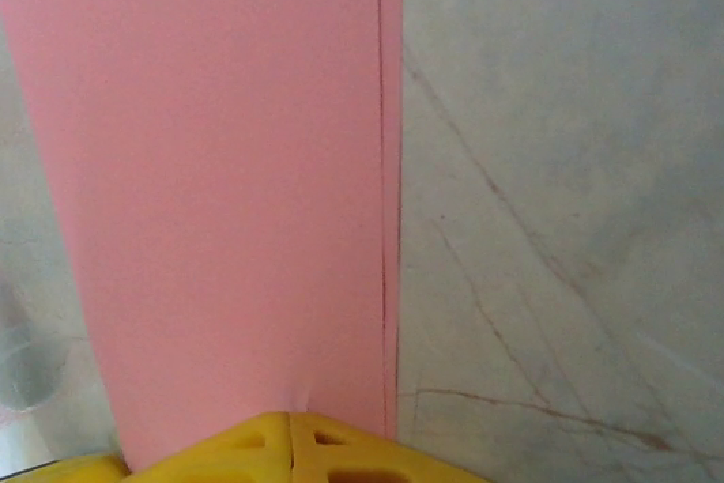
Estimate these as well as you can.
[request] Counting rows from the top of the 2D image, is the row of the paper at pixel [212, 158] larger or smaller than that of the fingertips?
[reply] smaller
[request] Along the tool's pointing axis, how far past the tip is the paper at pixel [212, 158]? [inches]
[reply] 0.3
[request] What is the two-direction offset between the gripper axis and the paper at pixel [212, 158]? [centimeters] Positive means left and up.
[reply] 1.3, 4.8
